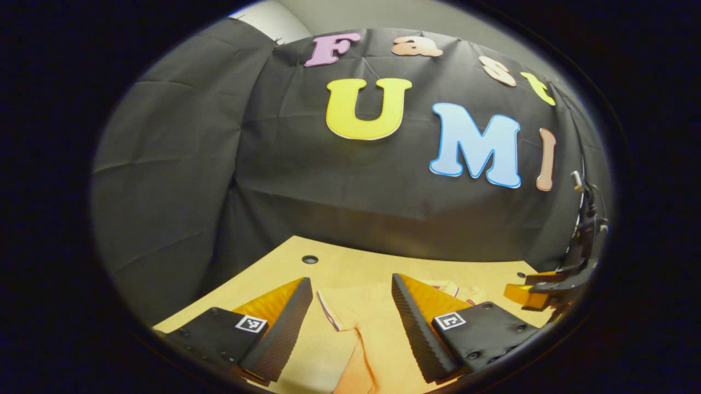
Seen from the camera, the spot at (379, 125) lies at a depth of 61.6 cm.
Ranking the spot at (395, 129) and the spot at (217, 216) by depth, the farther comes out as the spot at (217, 216).
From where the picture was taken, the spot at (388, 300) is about 37.9 cm away.
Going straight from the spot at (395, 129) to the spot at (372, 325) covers 70.6 cm.
